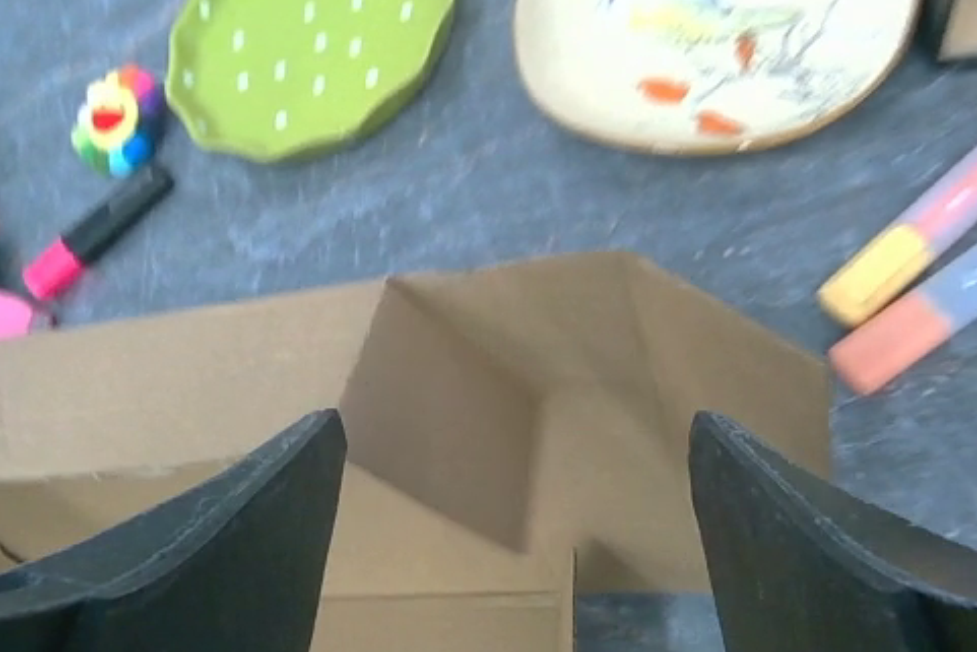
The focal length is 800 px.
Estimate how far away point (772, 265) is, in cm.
35.4
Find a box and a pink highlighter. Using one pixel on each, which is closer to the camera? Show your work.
Box: pixel (516, 399), depth: about 23.2 cm
Pink highlighter: pixel (110, 220), depth: about 47.4 cm
Depths: 23.2 < 47.4
Closer to the camera: box
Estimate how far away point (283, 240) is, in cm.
44.4
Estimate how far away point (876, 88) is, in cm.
36.8
